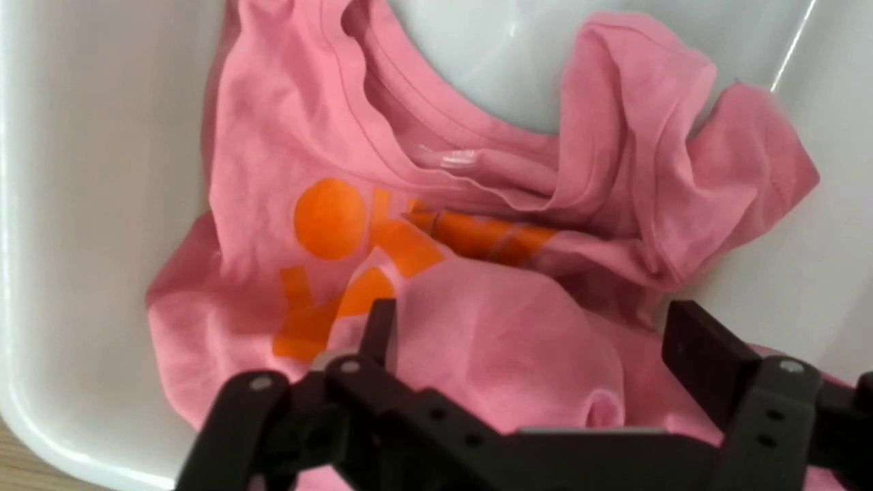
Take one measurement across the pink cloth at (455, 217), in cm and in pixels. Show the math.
Real span ≈ 20.9 cm
Endpoints: (211, 210), (770, 227)
Span in pixels = √((770 - 211)² + (227 - 210)²) = 559 px
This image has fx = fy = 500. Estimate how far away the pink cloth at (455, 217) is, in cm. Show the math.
Depth = focal length · real span / span in pixels = 500 · 20.9 / 559 = 18.7 cm
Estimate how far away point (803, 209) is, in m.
0.177
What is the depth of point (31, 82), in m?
0.130
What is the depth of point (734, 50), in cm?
19.5
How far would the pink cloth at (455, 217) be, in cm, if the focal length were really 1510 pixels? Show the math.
Depth = focal length · real span / span in pixels = 1510 · 20.9 / 559 = 56.5 cm
